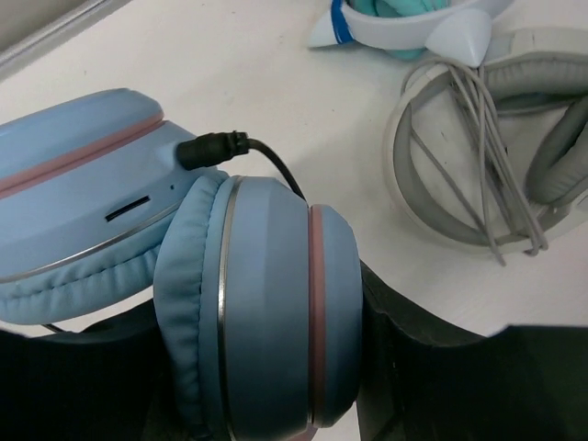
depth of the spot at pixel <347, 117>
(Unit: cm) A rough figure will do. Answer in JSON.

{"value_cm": 36}

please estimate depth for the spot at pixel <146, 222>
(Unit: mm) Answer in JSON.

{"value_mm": 105}

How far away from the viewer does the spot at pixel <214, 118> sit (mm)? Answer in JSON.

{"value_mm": 372}

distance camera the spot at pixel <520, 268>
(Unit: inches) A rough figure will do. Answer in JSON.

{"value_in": 13}

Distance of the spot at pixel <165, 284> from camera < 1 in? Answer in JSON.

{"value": false}

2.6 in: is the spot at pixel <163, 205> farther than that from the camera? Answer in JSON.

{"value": true}

